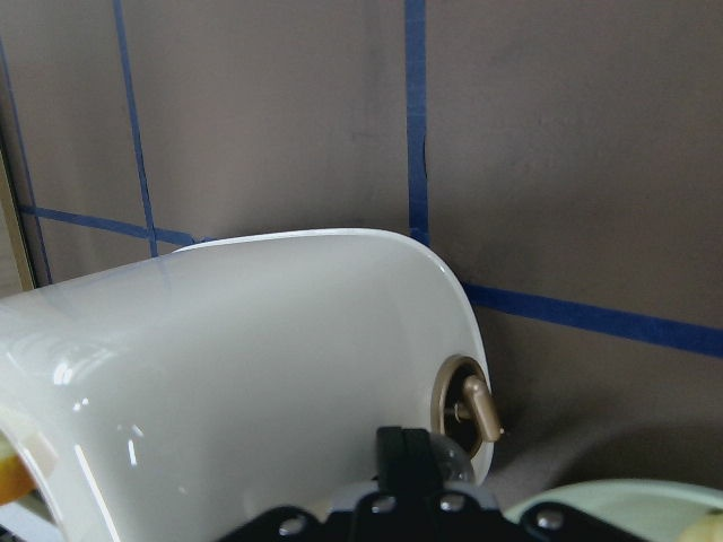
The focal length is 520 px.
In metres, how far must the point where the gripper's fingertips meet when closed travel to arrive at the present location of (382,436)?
0.014

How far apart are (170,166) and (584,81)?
0.912 feet

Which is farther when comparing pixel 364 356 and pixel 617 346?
pixel 617 346

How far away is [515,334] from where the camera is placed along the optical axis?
21.9 cm

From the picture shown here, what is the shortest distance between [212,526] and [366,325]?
0.242 feet

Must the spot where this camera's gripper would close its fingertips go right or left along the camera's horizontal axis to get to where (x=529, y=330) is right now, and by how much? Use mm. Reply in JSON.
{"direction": "right", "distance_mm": 55}

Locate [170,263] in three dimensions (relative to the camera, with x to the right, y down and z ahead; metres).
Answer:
(-0.076, -0.001, 0.200)

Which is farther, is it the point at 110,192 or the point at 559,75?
the point at 110,192

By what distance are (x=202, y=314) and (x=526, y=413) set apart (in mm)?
147

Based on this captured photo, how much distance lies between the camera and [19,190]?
1.854 feet

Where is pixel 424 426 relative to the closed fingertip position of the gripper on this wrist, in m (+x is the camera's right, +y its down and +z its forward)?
(0.008, -0.007, 0.016)

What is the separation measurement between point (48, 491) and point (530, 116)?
0.625 ft

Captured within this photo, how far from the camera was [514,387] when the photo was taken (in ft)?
0.742

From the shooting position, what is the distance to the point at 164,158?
362 mm

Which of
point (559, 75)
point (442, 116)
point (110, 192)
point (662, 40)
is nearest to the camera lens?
point (662, 40)

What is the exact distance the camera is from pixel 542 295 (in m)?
0.207

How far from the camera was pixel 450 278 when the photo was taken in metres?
0.210

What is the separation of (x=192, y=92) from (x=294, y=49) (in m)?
0.095

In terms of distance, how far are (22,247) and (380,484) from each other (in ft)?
1.985

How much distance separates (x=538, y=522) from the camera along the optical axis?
10.4cm

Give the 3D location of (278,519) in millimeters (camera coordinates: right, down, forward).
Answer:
(-18, 51, 105)

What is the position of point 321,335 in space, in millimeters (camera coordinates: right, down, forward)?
(-14, 21, 160)

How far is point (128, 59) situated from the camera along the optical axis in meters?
0.360

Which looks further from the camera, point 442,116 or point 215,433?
point 442,116

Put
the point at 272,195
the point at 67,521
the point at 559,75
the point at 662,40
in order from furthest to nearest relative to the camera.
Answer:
the point at 272,195 > the point at 559,75 > the point at 662,40 > the point at 67,521

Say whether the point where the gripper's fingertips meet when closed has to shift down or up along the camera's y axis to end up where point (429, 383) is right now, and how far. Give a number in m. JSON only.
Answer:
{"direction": "up", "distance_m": 0.020}

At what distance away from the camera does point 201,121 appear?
324mm
